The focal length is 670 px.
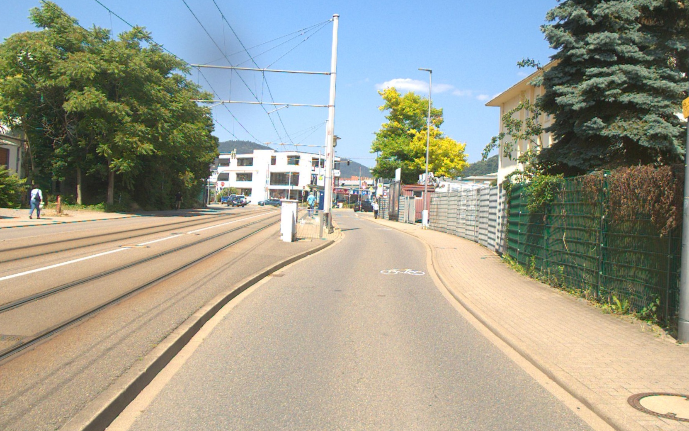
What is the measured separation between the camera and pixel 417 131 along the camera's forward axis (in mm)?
71207

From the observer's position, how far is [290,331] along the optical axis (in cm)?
777

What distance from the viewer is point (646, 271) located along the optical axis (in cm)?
889

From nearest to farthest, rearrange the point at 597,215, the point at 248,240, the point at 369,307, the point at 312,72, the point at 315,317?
the point at 315,317 < the point at 369,307 < the point at 597,215 < the point at 248,240 < the point at 312,72

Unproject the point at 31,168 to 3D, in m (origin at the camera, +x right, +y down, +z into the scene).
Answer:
(-22.30, -3.21, 47.62)

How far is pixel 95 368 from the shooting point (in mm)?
5445

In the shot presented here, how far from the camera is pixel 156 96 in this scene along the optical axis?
1712 inches

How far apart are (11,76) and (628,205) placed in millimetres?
40738

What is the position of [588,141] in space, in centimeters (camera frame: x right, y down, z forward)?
(565, -164, 1550)

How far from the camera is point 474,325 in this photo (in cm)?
836

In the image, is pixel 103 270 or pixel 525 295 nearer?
pixel 525 295

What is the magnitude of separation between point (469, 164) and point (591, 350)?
66.8m

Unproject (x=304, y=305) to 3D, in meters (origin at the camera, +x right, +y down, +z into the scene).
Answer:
(-0.58, 1.25, 9.73)

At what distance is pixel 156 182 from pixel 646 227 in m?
49.8

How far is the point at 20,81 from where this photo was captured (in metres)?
41.4

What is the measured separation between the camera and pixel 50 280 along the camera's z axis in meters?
10.1

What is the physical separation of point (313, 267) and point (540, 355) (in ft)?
30.8

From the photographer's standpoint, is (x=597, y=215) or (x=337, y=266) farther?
(x=337, y=266)

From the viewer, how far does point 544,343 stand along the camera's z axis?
23.6 feet

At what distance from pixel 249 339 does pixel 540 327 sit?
137 inches

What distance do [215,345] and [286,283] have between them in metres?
5.36

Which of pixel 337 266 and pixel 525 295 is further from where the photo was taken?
pixel 337 266

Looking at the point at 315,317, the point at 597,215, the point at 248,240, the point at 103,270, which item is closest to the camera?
the point at 315,317
